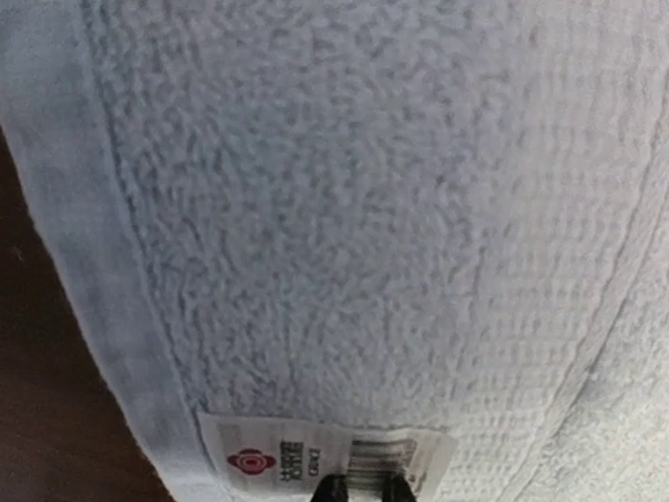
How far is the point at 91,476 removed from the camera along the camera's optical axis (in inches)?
4.46

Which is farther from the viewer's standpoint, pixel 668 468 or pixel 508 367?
pixel 668 468

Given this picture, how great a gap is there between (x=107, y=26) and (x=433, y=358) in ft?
0.200

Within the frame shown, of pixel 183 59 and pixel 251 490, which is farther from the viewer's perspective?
pixel 251 490

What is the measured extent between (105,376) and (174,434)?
0.018 meters

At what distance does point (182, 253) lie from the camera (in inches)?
2.26

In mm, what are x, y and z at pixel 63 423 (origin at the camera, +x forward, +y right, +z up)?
(97, -69, -43)

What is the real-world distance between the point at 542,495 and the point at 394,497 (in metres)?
0.041

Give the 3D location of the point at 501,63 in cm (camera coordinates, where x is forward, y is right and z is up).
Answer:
(4.2, 1.7, 1.9)

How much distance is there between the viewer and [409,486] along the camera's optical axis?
0.276ft

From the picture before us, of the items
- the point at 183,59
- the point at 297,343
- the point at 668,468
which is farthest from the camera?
the point at 668,468

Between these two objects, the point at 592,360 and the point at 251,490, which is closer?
the point at 592,360

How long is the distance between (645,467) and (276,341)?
0.094 m

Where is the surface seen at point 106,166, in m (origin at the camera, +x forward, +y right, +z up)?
(0.052, -0.028, 0.011)

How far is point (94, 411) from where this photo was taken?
9.0cm

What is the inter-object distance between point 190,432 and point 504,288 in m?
0.062

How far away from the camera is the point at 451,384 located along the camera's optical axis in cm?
6.8

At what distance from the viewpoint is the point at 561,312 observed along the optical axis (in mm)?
59

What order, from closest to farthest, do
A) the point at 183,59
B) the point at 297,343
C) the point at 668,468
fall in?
the point at 183,59
the point at 297,343
the point at 668,468

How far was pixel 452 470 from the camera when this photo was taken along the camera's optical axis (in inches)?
3.26

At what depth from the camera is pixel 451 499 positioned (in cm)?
9.2

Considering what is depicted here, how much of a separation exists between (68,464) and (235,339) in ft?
0.310

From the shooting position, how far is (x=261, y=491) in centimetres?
9.1
